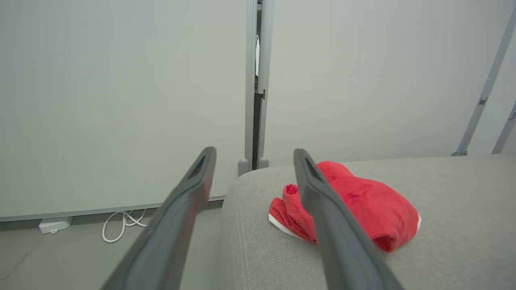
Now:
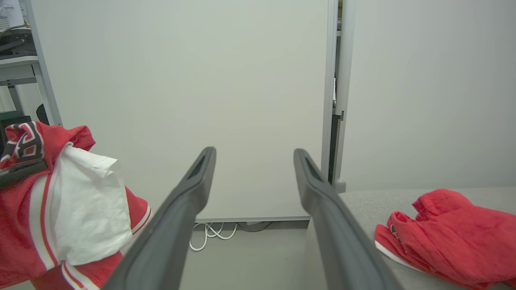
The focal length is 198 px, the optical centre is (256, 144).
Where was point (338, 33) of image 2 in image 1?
[258, 5]
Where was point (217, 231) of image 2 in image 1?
[136, 219]
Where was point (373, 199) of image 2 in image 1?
[280, 174]
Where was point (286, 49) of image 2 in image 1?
[202, 16]
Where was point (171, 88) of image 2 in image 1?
[60, 52]
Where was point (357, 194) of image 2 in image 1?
[268, 170]
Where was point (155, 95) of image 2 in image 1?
[38, 60]
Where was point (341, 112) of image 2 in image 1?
[263, 91]
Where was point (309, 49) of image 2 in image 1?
[228, 19]
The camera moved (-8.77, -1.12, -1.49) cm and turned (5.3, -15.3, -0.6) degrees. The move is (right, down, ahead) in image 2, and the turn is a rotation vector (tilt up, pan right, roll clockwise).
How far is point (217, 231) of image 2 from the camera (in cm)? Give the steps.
Match in image 1: (136, 219)
Lens distortion: small
Without the rotation = (136, 219) rotated by (-5.3, 15.3, 0.6) degrees = (196, 230)
Shift in x = 196 - 217 = -21 px
Pixels from centre = 196 - 256 = -60 px
Depth = (focal length · move right - pixels from centre · move ahead) / shift = (198 · (-8.77) - (-60) · (-1.49)) / (-21) = (-1736.46 - 89.4) / (-21) = -1825.86 / (-21) = 86.9 cm
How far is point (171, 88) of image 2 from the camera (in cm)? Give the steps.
Match in image 1: (60, 52)
Lens distortion: too large to triangulate
Depth by eye ≈ 66.4 cm
